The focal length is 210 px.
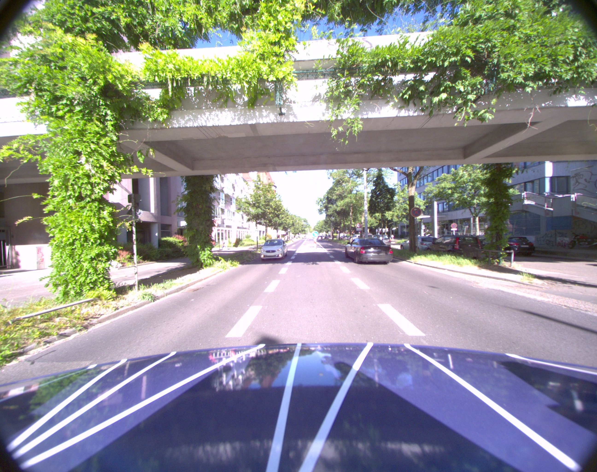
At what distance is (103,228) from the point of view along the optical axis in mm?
5111

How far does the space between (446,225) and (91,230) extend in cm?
5094

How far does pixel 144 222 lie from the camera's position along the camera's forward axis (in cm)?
1633

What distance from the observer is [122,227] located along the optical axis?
228 inches

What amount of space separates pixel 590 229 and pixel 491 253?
1344cm

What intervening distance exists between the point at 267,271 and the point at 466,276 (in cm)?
856

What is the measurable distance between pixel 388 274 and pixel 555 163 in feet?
28.1

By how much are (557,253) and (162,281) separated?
23789 mm

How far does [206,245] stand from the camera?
1051 cm

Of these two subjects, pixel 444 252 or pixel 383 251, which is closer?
pixel 383 251

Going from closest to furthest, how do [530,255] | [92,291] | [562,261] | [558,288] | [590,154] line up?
[92,291] → [558,288] → [590,154] → [562,261] → [530,255]

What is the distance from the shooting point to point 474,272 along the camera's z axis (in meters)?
9.02

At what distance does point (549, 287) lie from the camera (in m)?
6.82

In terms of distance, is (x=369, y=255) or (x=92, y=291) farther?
(x=369, y=255)

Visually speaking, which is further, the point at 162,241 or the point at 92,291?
the point at 162,241

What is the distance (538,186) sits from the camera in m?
25.4

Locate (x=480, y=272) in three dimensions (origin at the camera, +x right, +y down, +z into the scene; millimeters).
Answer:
(7871, 1468, 9109)

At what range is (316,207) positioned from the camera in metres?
58.6

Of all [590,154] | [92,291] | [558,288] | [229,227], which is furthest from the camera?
[229,227]

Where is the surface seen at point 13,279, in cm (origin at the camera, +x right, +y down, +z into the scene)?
(-1182, 170, 867)

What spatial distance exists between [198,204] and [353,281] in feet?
26.1

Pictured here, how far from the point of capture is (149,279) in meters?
8.60

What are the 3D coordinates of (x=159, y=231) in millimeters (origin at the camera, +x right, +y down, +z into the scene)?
(-12469, -583, 18601)
